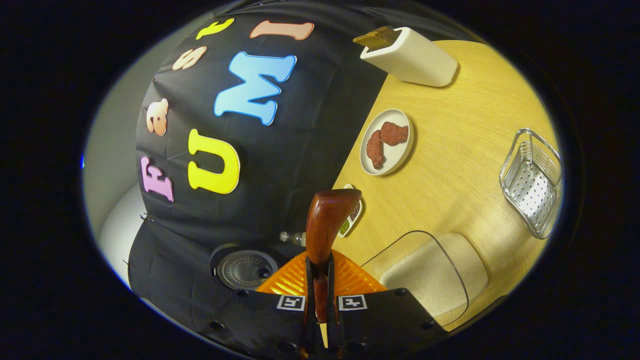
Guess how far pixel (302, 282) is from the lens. Depth: 3.2 in.
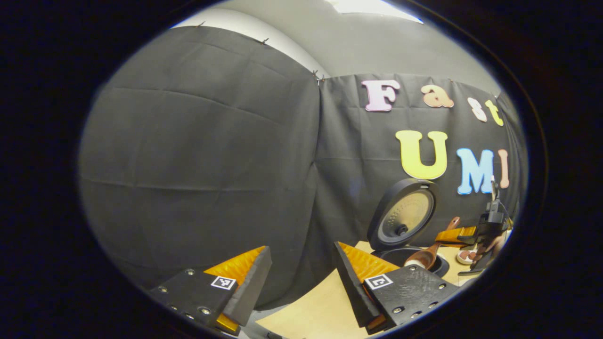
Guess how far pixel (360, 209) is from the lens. Depth: 33.5 in.
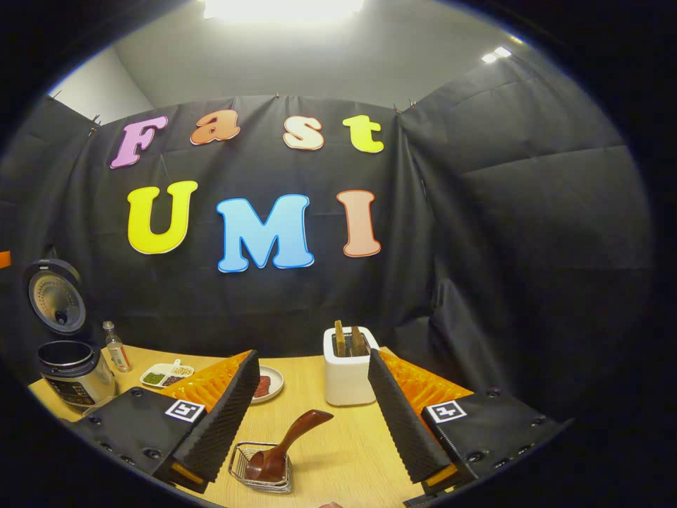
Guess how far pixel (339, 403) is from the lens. Depth: 15.5 in.
